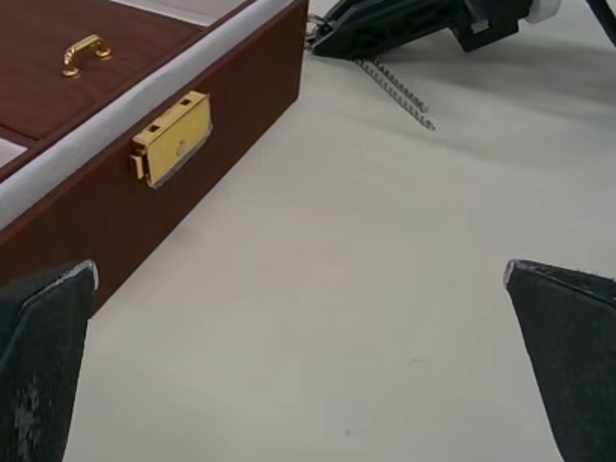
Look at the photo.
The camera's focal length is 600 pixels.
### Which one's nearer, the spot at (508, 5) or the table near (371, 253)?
the table near (371, 253)

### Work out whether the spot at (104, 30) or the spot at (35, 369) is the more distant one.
the spot at (104, 30)

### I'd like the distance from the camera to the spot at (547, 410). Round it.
roughly 9 centimetres

